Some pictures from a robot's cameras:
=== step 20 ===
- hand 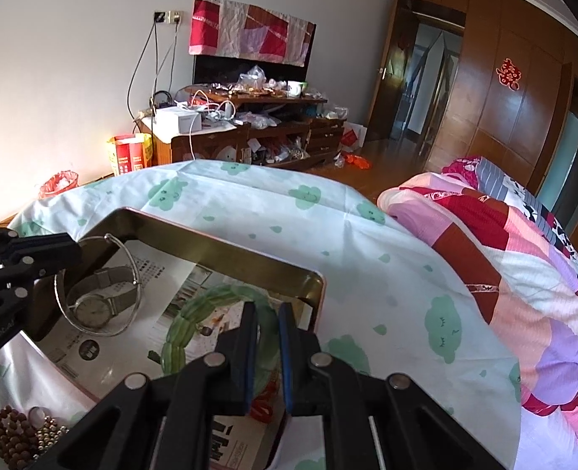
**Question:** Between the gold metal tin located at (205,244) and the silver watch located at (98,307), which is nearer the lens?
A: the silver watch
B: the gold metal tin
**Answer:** A

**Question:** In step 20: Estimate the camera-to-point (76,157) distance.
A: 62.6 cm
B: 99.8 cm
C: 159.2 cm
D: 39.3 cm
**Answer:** B

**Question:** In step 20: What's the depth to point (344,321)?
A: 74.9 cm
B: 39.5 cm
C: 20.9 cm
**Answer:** C

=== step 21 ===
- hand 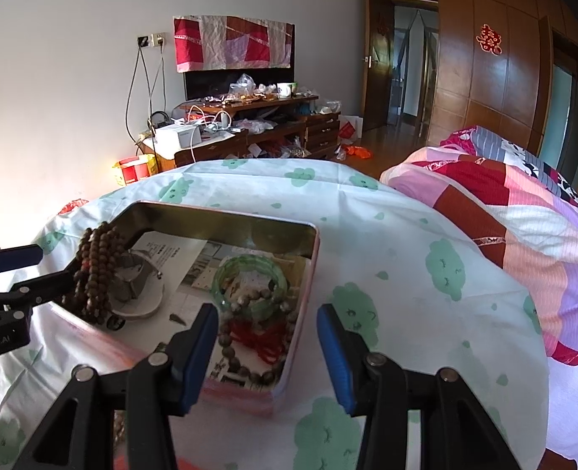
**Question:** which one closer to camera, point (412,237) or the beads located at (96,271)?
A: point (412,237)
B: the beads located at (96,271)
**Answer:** B

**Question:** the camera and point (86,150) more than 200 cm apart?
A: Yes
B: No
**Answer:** B

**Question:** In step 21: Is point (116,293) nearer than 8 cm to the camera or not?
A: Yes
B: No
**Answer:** B

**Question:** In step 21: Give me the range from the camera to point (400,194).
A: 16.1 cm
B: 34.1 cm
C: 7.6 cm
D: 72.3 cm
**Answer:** B

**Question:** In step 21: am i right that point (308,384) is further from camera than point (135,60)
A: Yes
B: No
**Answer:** B

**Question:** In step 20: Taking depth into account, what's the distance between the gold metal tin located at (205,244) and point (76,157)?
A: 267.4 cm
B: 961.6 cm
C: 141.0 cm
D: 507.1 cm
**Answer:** C

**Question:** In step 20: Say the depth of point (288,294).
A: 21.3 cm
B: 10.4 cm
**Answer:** A

